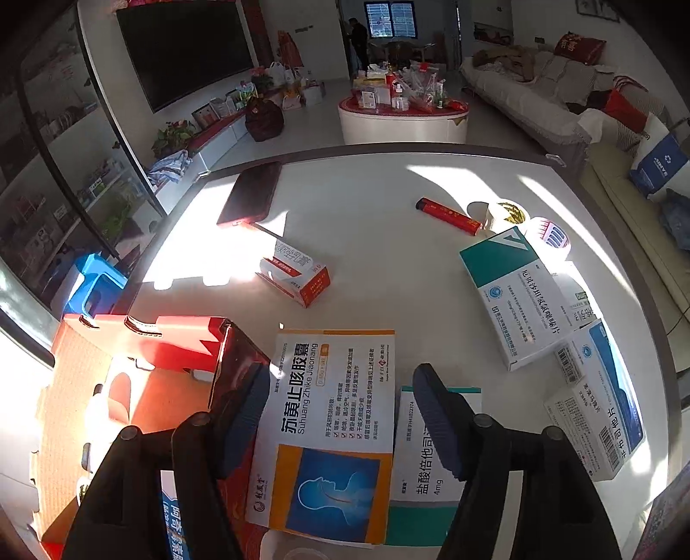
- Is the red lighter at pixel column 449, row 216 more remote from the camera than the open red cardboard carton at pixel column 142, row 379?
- Yes
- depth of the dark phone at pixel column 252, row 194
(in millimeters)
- Approximately 346 millimeters.
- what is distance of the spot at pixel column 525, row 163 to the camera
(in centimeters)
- The depth is 33.5 centimeters.
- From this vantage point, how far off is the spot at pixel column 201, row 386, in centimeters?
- Approximately 19.4 centimeters.
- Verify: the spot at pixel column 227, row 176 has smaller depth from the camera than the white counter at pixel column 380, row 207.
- No
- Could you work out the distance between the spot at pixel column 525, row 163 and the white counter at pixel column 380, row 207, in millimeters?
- Roughly 308 millimeters in a straight line.
